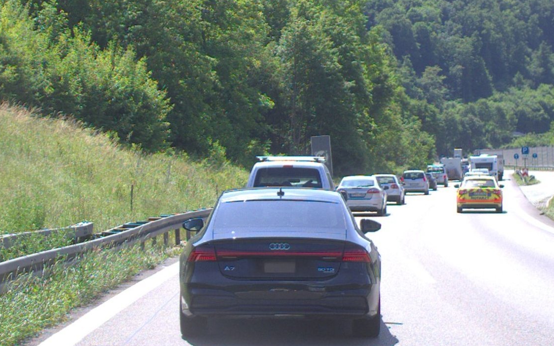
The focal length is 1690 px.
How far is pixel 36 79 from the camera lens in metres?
74.0

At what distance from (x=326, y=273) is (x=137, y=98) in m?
65.1

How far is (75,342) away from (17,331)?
1.02 metres

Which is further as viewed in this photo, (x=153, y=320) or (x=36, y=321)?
(x=153, y=320)

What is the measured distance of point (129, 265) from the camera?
22686mm

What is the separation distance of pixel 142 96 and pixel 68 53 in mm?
4884

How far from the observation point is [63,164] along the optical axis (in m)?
46.3

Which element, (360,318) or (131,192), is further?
(131,192)

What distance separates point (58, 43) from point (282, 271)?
63721 mm

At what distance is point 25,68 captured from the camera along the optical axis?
71979 mm

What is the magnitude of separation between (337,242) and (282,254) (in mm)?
499

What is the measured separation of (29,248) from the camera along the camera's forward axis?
1814 cm

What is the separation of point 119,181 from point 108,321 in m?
35.1

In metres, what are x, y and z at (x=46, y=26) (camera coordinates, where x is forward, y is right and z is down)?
(77.96, -10.62, -6.73)

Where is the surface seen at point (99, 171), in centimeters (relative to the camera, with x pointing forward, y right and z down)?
(5263, -553, -7)

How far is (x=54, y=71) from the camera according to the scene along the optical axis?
77.2 m

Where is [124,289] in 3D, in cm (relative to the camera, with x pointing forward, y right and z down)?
(2236, -202, 154)

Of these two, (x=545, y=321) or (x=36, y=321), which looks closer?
(x=36, y=321)

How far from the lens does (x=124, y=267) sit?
73.8 ft

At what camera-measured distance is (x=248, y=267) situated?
14.7m

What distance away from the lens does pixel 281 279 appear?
14.8 metres

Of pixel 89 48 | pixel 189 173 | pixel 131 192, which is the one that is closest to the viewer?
pixel 131 192

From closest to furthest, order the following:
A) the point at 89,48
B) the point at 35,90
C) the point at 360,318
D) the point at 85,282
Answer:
the point at 360,318, the point at 85,282, the point at 35,90, the point at 89,48
